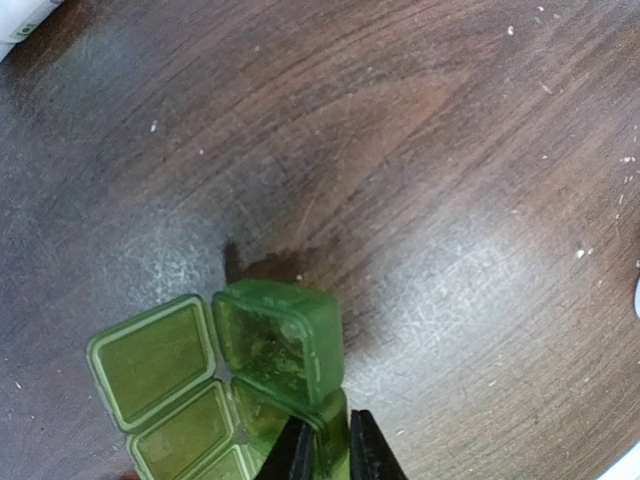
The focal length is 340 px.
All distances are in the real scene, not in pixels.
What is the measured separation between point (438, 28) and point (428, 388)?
132 millimetres

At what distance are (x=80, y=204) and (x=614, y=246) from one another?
0.717 feet

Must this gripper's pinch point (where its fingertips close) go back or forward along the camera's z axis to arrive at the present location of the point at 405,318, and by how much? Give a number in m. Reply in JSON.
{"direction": "forward", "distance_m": 0.021}

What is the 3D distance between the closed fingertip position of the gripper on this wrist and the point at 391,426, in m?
0.04

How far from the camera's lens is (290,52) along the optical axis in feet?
0.31

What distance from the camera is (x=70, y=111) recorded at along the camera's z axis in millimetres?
94

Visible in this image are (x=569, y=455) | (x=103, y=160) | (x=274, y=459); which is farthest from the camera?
(x=569, y=455)

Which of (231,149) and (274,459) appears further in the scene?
(231,149)

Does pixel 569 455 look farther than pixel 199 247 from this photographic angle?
Yes

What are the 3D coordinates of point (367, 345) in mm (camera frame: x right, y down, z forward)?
(14, 34, 115)

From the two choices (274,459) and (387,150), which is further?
(387,150)

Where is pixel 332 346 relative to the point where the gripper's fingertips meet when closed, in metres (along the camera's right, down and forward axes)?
(0.000, -0.029, -0.011)

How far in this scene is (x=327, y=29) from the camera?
0.09 meters

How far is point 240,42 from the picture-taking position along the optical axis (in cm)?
9.3

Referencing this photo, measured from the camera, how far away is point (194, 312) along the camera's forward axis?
0.10m

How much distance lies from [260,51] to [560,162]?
0.372 feet

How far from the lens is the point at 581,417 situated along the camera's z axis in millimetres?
130

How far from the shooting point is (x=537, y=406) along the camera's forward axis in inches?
4.96

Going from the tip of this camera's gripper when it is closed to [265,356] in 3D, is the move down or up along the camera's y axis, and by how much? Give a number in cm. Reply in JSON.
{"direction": "up", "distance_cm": 2.5}

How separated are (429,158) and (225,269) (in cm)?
7.6

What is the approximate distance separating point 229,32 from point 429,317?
11.9 cm

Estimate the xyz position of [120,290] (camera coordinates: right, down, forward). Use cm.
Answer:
(-7.8, 1.5, 10.9)

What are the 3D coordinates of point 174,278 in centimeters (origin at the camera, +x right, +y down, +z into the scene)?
(-5.4, 1.0, 10.9)

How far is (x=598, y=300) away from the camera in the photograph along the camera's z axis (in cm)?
11.6

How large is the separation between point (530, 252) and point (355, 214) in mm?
68

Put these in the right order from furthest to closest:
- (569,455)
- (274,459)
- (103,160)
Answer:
(569,455)
(103,160)
(274,459)

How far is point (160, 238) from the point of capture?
4.16 inches
